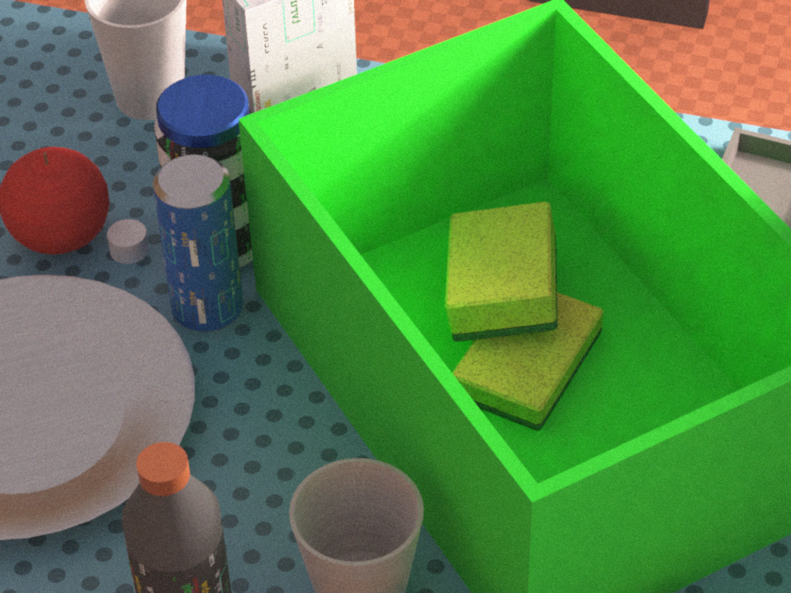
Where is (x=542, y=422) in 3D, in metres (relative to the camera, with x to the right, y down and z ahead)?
(0.102, 0.088, 1.399)

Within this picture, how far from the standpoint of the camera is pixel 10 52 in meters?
1.699

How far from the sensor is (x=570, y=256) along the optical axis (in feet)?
4.975

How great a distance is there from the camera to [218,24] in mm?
3029

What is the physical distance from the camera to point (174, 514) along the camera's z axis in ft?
3.893

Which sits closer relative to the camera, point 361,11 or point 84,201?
point 84,201

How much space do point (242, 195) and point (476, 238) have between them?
6.79 inches

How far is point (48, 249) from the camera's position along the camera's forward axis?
1.502m

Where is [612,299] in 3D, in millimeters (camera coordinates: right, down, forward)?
(159, 2, 1486)

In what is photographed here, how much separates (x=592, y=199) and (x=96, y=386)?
395 mm

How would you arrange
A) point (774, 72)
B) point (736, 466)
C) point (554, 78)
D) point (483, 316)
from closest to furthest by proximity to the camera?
1. point (736, 466)
2. point (483, 316)
3. point (554, 78)
4. point (774, 72)

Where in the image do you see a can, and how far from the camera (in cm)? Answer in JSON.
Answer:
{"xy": [198, 242], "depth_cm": 140.3}

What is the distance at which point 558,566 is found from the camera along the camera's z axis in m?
1.212

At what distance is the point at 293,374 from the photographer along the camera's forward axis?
144.5 centimetres

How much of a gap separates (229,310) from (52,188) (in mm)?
160

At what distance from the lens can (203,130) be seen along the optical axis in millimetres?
1413

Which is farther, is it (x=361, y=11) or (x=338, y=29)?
(x=361, y=11)

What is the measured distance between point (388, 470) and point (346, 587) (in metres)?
0.080
